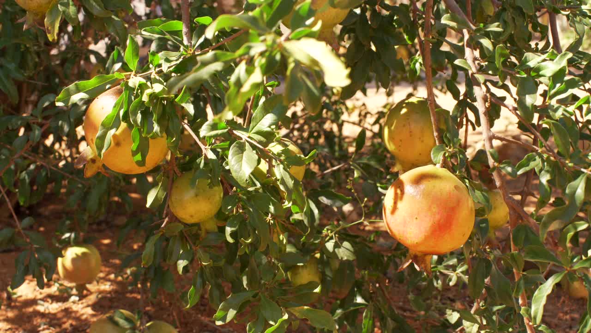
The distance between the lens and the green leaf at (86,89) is 0.800 m.
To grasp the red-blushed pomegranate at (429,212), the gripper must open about 0.085 m.
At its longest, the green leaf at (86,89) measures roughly 0.068 m.
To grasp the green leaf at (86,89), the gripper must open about 0.017 m.
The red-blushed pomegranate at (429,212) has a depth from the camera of 0.790 m.
